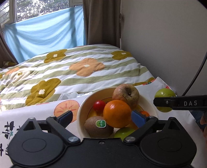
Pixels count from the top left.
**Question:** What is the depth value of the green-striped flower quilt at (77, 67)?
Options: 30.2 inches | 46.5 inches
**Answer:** 30.2 inches

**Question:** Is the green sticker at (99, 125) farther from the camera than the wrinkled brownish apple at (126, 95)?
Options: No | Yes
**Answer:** No

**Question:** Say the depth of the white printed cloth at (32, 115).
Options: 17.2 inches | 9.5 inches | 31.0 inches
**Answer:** 9.5 inches

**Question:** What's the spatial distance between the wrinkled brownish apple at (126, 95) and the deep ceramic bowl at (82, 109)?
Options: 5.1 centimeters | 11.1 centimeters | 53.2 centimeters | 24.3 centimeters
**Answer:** 11.1 centimeters

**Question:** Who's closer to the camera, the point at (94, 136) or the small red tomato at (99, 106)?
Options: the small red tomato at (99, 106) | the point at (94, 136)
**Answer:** the point at (94, 136)

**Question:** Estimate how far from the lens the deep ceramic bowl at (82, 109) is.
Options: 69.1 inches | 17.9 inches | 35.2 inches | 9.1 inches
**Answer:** 9.1 inches

